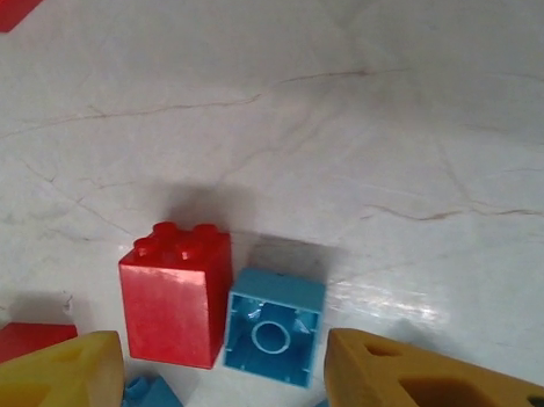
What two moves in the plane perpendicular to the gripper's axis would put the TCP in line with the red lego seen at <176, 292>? left by 0.014 meters and down by 0.027 meters
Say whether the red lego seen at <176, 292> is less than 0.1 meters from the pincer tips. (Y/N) Y
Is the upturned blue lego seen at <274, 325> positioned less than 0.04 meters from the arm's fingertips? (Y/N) N
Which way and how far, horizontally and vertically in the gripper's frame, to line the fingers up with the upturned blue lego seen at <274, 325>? right by 0.019 meters and down by 0.044 meters
